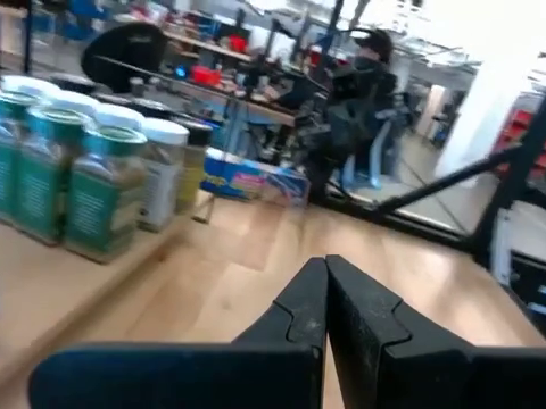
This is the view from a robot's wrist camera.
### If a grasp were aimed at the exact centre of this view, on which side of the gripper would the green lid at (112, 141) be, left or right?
left

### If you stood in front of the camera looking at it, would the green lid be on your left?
no

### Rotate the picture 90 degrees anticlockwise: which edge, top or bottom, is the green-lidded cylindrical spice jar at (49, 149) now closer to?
bottom

